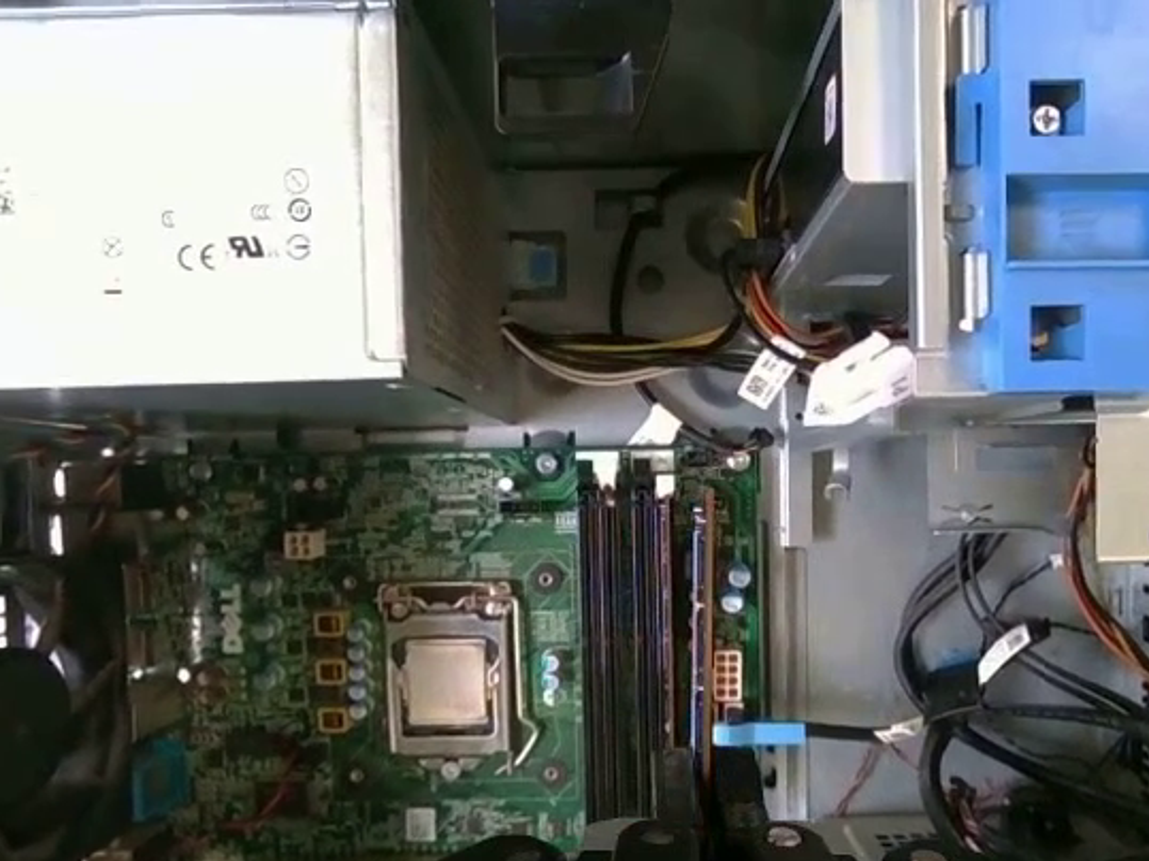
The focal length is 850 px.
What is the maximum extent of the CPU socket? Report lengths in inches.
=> roughly 2.8 in
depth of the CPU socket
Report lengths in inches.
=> roughly 12.5 in
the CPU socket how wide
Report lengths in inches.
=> roughly 2.0 in
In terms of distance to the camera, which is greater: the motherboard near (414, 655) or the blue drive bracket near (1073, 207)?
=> the motherboard
